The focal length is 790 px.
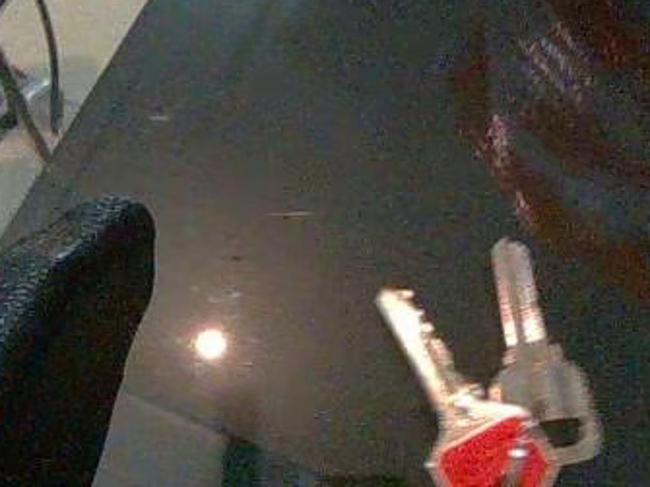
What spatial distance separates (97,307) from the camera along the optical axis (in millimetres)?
86

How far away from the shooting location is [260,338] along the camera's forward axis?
7.92 inches

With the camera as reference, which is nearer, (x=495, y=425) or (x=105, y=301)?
(x=105, y=301)

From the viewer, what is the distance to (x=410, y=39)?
22.9 centimetres

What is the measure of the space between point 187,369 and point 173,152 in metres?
0.060

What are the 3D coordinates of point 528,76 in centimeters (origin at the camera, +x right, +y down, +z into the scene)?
(5.9, -4.9, 22.3)

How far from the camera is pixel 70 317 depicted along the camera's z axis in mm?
79

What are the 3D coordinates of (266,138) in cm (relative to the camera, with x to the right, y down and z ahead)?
(-1.6, -3.0, 22.0)

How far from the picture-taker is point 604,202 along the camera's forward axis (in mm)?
205

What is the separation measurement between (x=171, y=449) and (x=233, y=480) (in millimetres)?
17

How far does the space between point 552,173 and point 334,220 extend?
6.0 cm

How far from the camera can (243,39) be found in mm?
229

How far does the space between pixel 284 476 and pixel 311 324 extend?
36 mm

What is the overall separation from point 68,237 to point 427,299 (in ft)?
0.412

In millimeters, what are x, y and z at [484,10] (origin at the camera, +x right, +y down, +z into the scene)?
(49, -71, 231)

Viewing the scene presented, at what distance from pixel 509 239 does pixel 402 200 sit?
3.0cm

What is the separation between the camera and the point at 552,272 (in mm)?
198

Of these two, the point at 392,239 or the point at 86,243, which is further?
the point at 392,239

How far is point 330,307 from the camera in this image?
202 mm

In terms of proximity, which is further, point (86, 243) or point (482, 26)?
point (482, 26)

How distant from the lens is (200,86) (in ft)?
0.738
